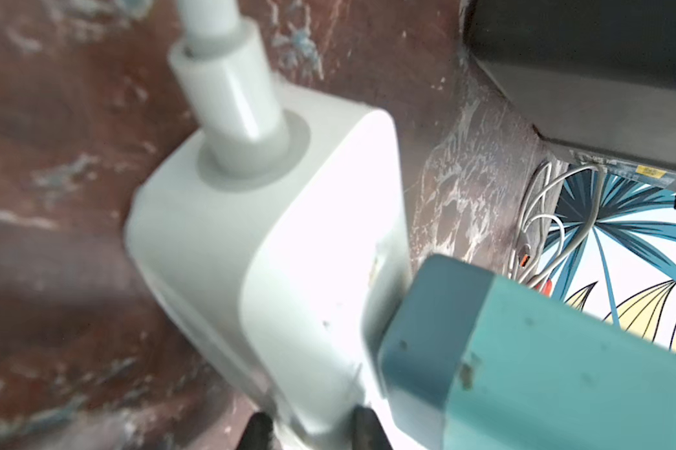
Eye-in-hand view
**so is the teal charger left of the tool tip or what
True or false?**
False

**What vertical offset, in the gripper frame, lies between the teal charger and the gripper's approach axis? Answer in cm.**
up 2.8

**How far to the left or right of where the gripper is pointing is the white power strip? Answer in cm.**
left 0.4

